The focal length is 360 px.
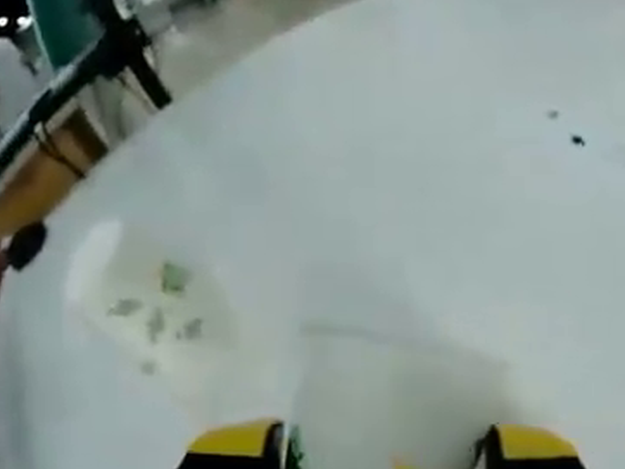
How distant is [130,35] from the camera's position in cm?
52.9

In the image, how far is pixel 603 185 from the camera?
0.538ft

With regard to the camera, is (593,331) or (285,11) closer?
(593,331)

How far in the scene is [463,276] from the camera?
166 millimetres

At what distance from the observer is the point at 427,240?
18.8 centimetres

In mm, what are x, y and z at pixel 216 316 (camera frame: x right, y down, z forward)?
(-58, 47, 209)

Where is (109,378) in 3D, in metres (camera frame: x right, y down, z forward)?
(-0.147, 0.095, 0.214)

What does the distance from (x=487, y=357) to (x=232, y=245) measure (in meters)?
0.17

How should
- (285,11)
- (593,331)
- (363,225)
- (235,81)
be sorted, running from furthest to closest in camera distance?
(285,11)
(235,81)
(363,225)
(593,331)

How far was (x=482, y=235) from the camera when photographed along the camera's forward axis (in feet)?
0.58

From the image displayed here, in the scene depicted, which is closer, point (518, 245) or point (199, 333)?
point (518, 245)

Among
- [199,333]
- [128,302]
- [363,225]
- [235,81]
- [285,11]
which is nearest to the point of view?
[128,302]

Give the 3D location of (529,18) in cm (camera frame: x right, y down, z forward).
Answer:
(25.2, -28.3, 34.0)

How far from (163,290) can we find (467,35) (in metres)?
0.39

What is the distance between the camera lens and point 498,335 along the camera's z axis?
14.1cm

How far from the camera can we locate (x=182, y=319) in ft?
0.58

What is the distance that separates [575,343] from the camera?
0.401ft

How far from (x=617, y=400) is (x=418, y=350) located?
9.3cm

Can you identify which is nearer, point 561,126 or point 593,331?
point 593,331

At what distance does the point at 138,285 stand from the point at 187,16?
5898 millimetres

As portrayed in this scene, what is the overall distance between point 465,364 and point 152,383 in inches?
7.04

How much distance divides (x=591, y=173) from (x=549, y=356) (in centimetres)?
12.3

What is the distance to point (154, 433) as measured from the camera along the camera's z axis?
175 mm
